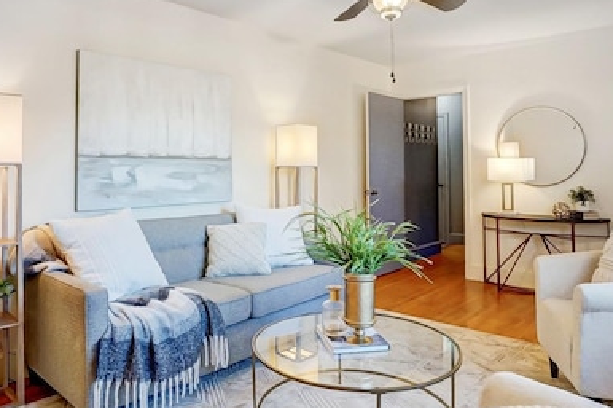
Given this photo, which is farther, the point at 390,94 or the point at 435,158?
the point at 435,158

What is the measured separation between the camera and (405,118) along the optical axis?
6.07 meters

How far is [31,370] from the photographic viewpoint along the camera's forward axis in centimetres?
266

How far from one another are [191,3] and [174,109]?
0.82 meters

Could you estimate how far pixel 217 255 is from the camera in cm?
325

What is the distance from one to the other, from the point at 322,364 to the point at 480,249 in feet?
12.2

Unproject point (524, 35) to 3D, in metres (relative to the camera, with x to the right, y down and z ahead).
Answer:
(2.09, -1.64, 4.55)

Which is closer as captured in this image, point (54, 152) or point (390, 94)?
point (54, 152)

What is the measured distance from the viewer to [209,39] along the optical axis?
365 centimetres

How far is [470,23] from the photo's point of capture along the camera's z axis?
405cm

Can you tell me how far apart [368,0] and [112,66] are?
68.1 inches

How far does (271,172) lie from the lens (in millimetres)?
4309

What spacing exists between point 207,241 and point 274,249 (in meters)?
0.50

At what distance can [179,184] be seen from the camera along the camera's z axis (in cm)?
345

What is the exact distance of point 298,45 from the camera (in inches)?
177

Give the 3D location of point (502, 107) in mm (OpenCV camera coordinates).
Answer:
(2035, -1032, 5010)

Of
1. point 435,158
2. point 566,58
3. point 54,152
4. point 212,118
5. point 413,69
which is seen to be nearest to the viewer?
point 54,152

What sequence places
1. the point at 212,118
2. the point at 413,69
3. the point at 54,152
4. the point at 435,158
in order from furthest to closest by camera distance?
the point at 435,158 → the point at 413,69 → the point at 212,118 → the point at 54,152

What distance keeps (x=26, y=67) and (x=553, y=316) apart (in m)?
3.28

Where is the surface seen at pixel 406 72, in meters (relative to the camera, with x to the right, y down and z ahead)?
(1.20, -1.61, 5.67)

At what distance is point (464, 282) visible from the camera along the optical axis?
5207 mm

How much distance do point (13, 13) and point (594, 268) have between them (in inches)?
145

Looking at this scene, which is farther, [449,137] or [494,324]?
[449,137]
